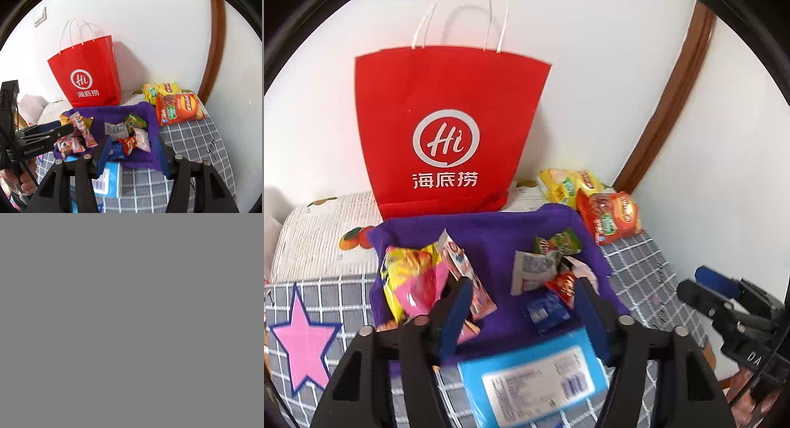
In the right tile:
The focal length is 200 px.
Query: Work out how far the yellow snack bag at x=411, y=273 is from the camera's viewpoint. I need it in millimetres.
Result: around 169 millimetres
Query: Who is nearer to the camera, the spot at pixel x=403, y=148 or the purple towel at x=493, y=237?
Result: the spot at pixel x=403, y=148
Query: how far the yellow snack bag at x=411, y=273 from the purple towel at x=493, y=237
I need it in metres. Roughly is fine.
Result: around 0.17 metres
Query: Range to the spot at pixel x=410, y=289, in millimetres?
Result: around 161 millimetres
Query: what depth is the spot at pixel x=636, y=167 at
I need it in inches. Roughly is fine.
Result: around 23 inches
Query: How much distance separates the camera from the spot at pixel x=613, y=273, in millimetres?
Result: around 354 millimetres
